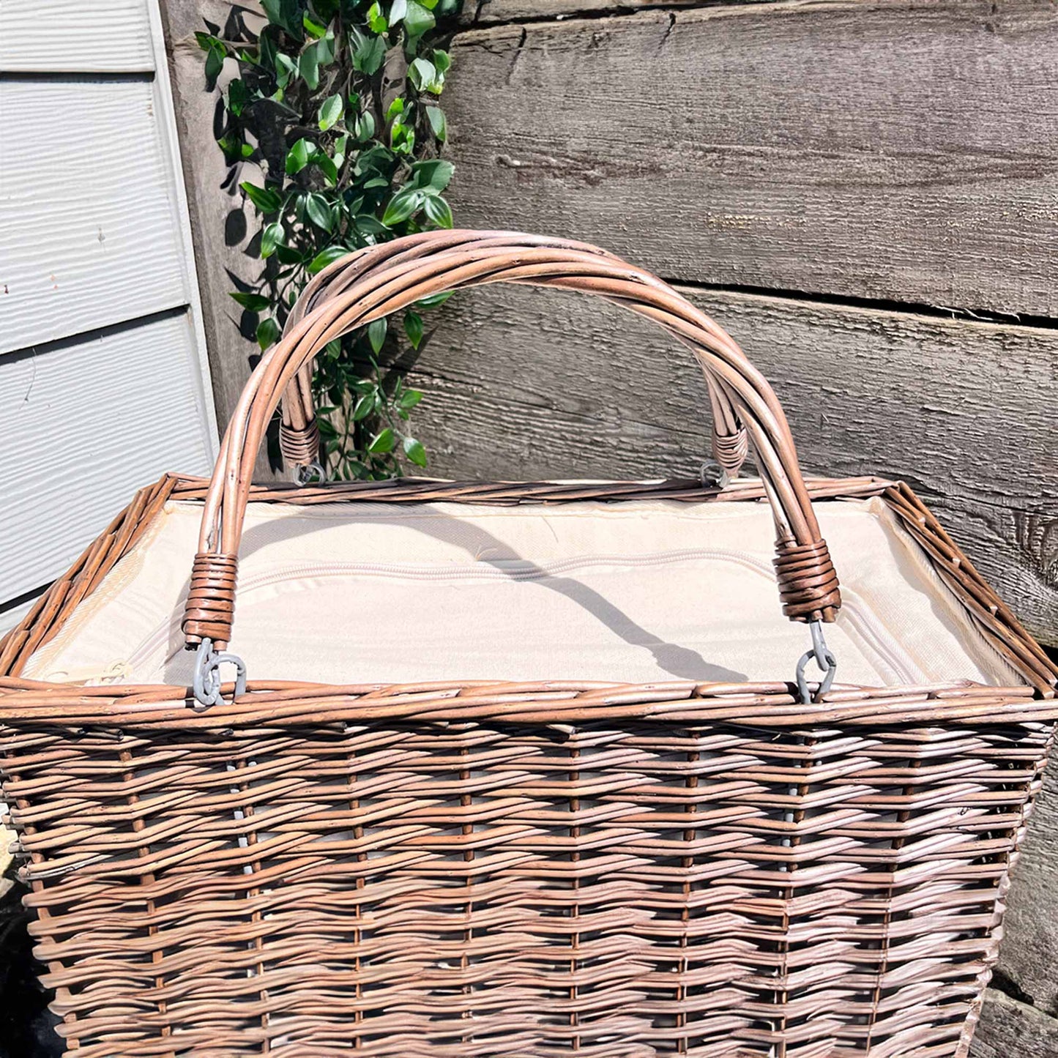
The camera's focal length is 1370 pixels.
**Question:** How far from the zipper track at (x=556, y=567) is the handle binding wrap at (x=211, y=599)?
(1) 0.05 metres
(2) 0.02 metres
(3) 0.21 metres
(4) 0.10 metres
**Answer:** (3)

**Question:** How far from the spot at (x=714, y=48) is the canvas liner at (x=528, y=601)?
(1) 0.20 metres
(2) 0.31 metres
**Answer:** (2)

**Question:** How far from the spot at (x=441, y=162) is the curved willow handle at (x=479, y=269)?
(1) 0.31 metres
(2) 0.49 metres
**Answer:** (1)

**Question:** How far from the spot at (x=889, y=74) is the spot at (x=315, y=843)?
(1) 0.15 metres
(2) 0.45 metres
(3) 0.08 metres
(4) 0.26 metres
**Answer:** (2)

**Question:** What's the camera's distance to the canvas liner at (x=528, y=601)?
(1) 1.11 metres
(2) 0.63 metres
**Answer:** (2)

